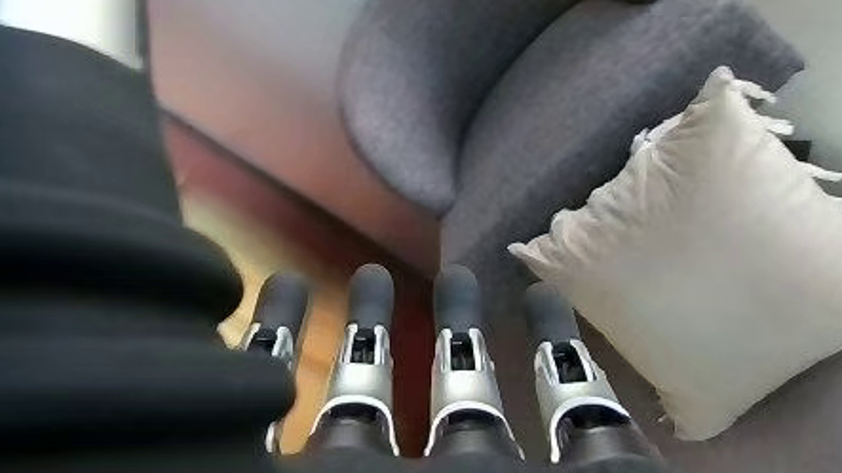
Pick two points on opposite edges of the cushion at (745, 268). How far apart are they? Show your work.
Actual size ≈ 37.5 cm
Edges: (635, 141), (823, 358)
Size in pixels = sqrt((823 - 635)^2 + (358 - 141)^2) = 287 px
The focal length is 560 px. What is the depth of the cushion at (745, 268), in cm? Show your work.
Depth = focal length * actual size / size in pixels = 560 * 37.5 / 287 = 73.2 cm
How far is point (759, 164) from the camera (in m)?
0.70
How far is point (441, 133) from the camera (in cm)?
120.8
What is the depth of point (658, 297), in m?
0.79
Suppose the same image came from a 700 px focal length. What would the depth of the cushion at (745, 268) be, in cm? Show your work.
Depth = focal length * actual size / size in pixels = 700 * 37.5 / 287 = 91.5 cm
